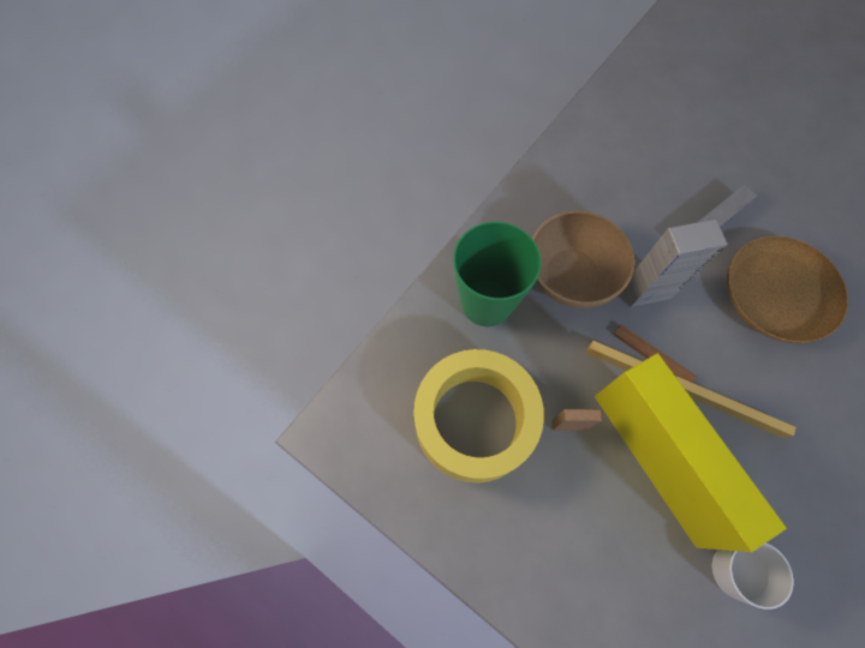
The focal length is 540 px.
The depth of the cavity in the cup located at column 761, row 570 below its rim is 2.8 cm.
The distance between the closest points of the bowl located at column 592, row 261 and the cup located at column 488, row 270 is 1.2 cm.
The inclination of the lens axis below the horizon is 70 deg.
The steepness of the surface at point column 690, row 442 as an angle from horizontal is 0 deg.
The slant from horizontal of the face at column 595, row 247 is 43 deg.
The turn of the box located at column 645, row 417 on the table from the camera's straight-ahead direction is 29 deg.
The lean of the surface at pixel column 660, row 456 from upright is 0 deg.
